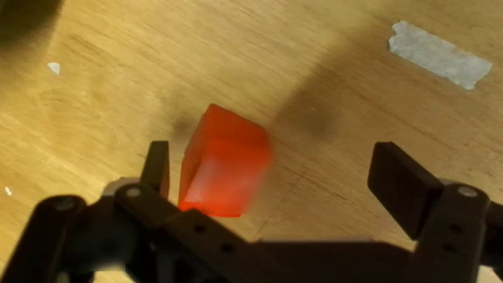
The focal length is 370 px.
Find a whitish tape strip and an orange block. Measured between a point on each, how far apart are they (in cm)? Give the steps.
Whitish tape strip: at (419, 46), depth ≈ 15.2 cm
Orange block: at (228, 153), depth ≈ 15.6 cm
Gap across the image ≈ 8.9 cm
Depth gap = 15.6 - 15.2 = 0.4 cm
Distance = sqrt(gap across the image^2 + depth gap^2) = sqrt(8.9^2 + 0.4^2) = 8.9 cm
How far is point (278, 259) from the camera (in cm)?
8.7
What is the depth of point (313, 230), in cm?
19.6
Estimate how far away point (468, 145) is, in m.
0.16
